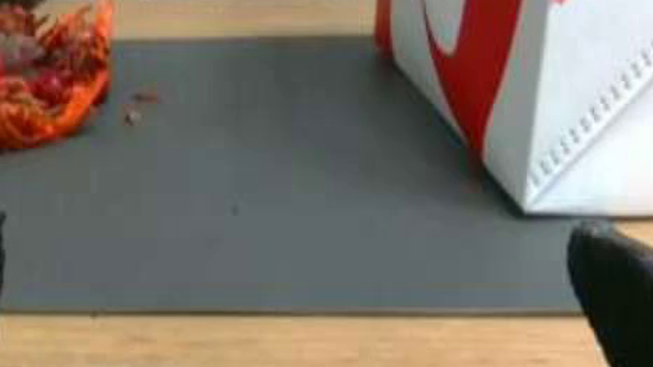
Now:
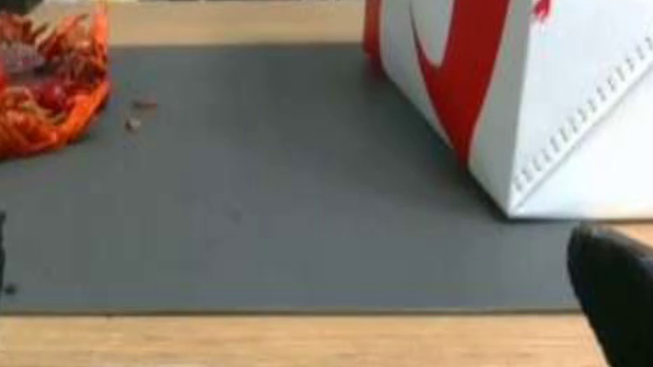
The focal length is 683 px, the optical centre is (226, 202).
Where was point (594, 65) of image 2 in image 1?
[618, 49]
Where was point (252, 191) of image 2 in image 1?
[253, 185]
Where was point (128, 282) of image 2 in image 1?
[117, 279]
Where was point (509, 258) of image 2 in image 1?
[525, 257]
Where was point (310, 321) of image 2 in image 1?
[309, 322]
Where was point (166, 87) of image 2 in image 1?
[169, 80]
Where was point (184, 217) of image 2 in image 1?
[180, 212]
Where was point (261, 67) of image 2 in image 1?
[268, 60]
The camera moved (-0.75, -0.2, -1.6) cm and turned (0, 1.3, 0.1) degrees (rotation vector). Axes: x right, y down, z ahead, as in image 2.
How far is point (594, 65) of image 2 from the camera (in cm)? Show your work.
In image 1: (618, 49)
Lens distortion: small, but non-square pixels can throw off triangulation
Estimated depth ≈ 28.0 cm
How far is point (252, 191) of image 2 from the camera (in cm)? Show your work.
In image 1: (253, 185)
Lens distortion: small
With the camera's turn undone = (253, 185) rotated by (0, -1.3, -0.1) degrees = (237, 185)
Parallax in x = 237 − 252 = -15 px
Pixels from centre = 237 − 226 = 11 px
Depth = (focal length × move right − pixels from centre × move ahead) / parallax = (683 × (-0.75) − 11 × (-1.6)) / (-15) = (-512.25 − (-17.6)) / (-15) = -494.65 / (-15) = 33.0 cm
